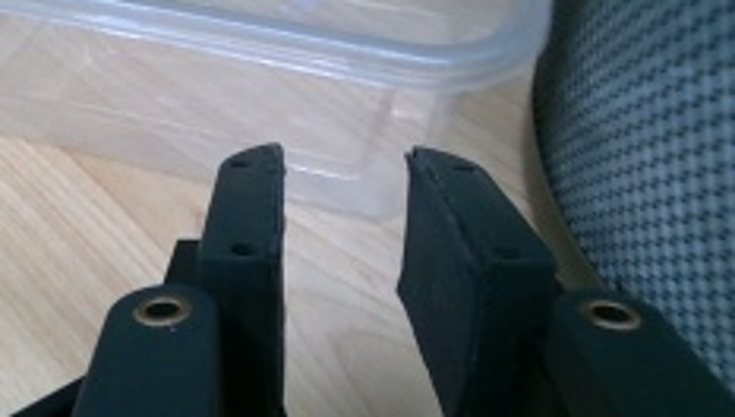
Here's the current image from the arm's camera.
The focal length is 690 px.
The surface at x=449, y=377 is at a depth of 8.7 cm.
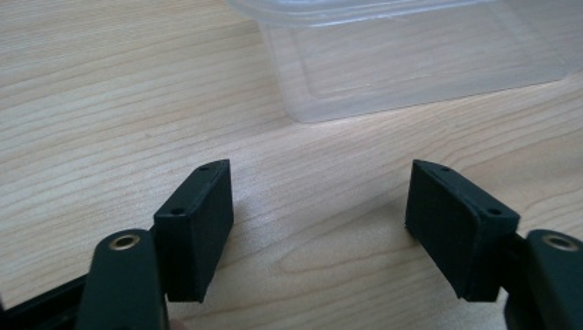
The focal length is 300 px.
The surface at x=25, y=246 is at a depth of 10.3 cm.
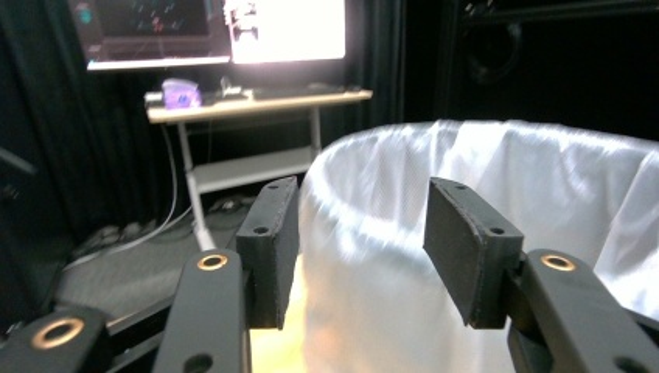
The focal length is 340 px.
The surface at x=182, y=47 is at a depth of 155.1 cm.
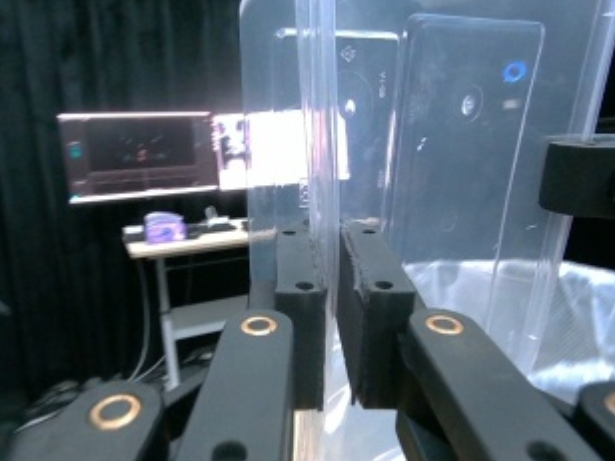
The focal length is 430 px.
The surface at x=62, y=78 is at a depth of 181.1 cm.
